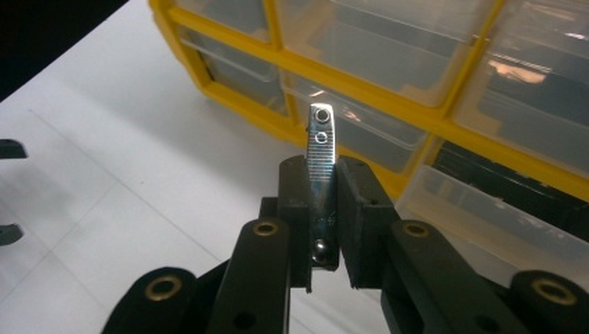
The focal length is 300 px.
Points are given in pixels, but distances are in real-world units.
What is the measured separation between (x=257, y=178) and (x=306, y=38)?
0.155 meters

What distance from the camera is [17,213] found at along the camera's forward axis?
0.327 m

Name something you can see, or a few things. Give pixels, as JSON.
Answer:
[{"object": "small ridged metal bar", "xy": [320, 149]}, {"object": "clear drawer", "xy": [485, 223]}]

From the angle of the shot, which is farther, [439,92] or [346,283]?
[346,283]

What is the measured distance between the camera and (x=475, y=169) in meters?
0.256

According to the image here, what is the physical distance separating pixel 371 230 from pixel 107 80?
44.9 cm

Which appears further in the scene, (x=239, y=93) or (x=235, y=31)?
(x=239, y=93)

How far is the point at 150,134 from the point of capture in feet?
1.163

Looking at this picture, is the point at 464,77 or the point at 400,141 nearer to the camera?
the point at 464,77

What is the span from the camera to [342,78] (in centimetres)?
19.9

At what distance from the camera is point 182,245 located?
0.288m

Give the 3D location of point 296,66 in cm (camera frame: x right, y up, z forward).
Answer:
(0.2, 7.1, 21.3)

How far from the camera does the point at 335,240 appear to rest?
90 millimetres

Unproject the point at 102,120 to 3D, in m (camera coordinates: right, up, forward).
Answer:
(-0.239, 0.057, 0.374)

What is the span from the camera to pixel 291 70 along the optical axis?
22.0 cm

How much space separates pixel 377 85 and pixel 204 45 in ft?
0.536

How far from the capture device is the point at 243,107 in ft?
1.056

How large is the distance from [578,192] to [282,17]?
0.191 meters
